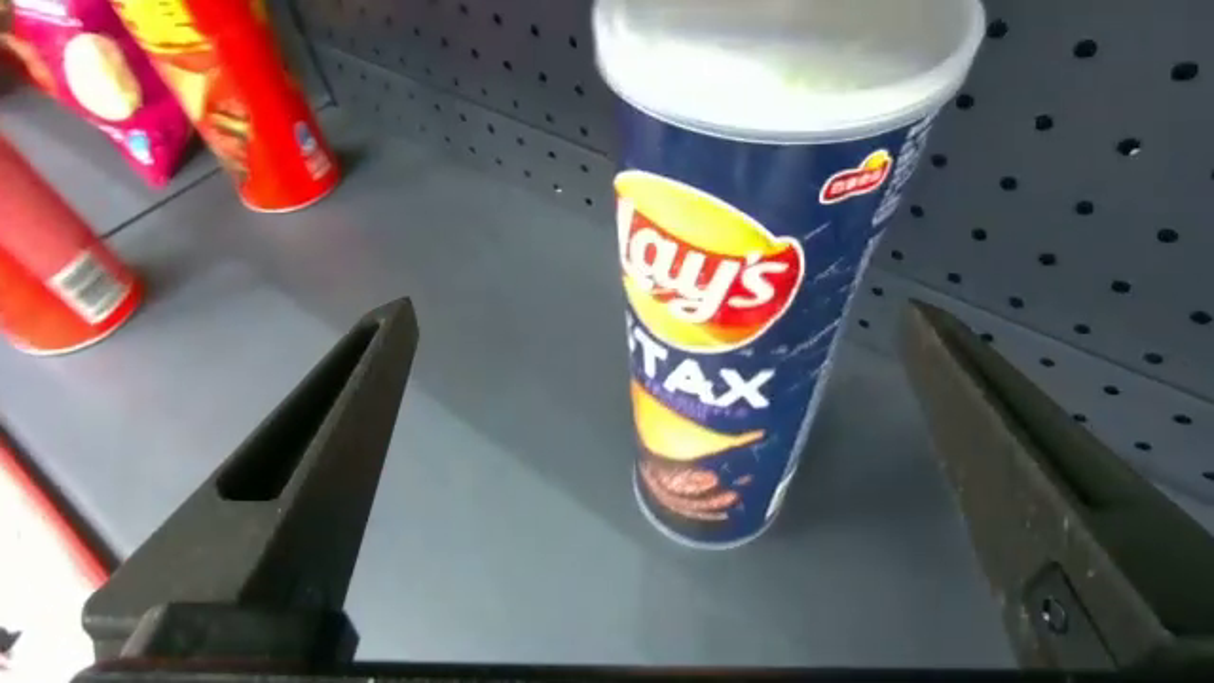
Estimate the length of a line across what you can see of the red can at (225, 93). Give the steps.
Real size ≈ 6.2 cm
Endpoints: (190, 117), (280, 57)
Size in pixels = √((280 − 190)² + (117 − 57)²) = 108 px
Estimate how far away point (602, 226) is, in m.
0.391
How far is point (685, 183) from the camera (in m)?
0.108
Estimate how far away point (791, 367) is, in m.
0.149
